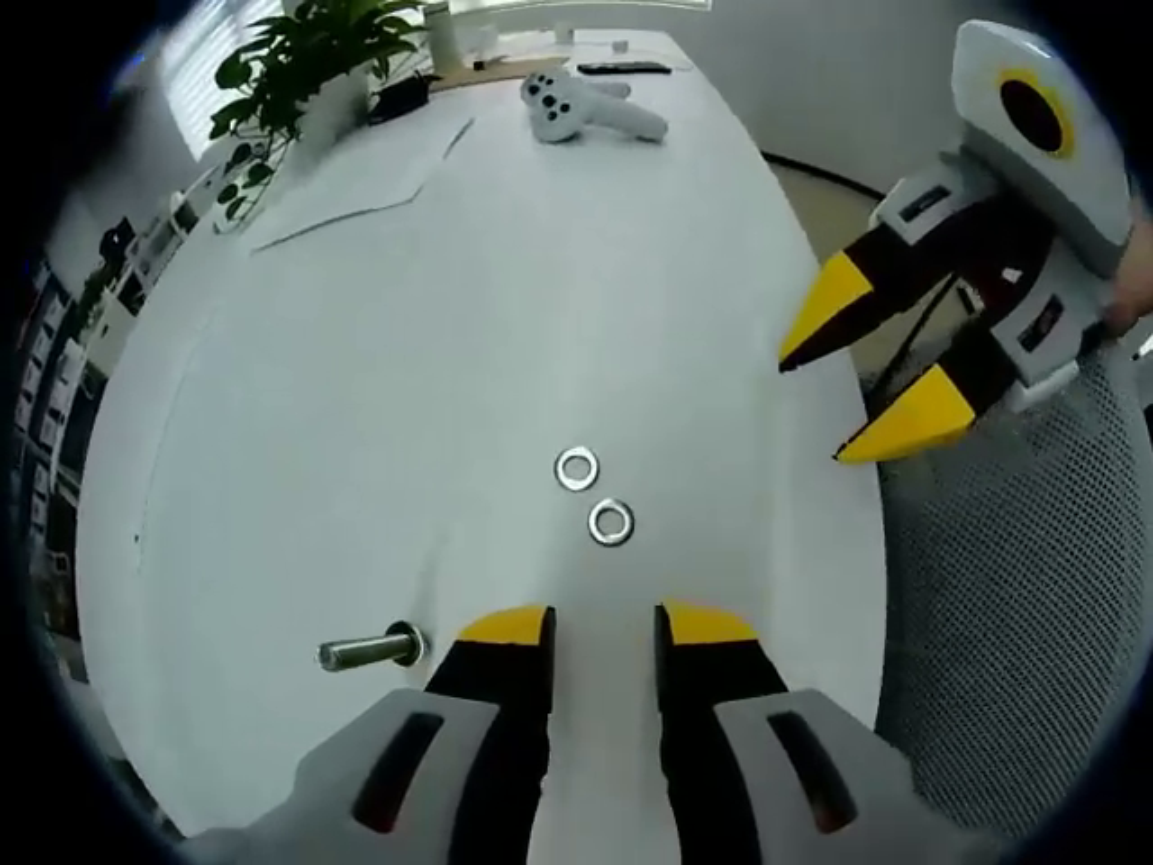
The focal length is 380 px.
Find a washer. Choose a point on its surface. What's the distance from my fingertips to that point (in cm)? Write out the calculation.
Where the fingertips would meet: at (589, 584), depth ≈ 12.4 cm
Washer: at (609, 505), depth ≈ 16.1 cm
Forward = object depth − fingertip depth = 16.1 − 12.4 = 3.7 cm
Right of the fingertips ≈ 0.8 cm
Down from the fingertips ≈ -2.2 cm
Total distance = √(forward² + right² + down²) = √(3.7² + 0.8² + (-2.2)²) = 4.4 cm
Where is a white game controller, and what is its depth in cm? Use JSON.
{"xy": [550, 127], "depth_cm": 27.2}
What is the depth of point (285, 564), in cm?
14.8
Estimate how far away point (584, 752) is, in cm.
12.0
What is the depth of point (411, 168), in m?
0.289
